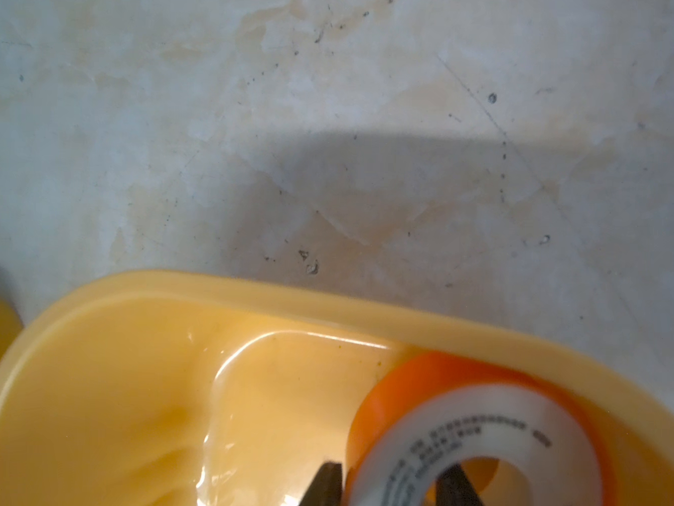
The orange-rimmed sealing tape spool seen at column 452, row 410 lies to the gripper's right.
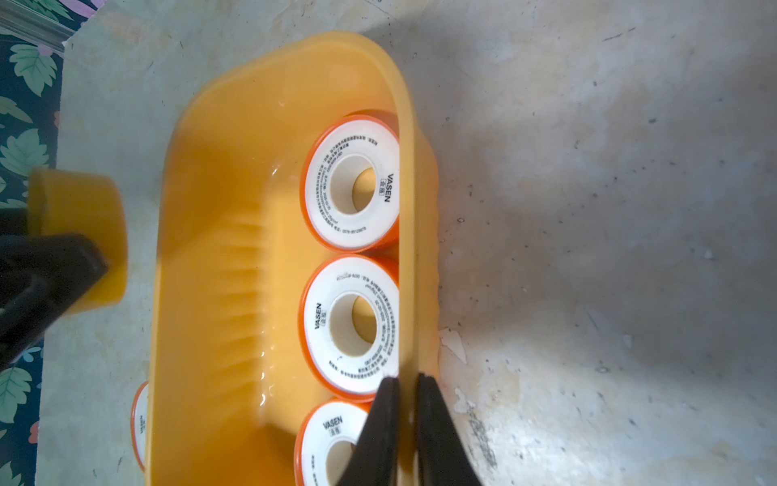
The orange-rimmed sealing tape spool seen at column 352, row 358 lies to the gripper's left.
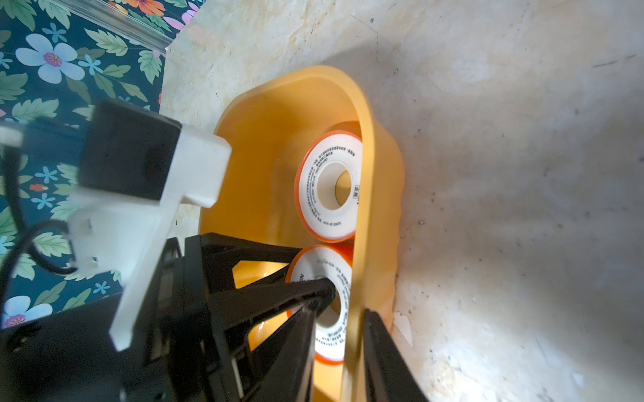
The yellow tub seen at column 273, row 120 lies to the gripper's left.
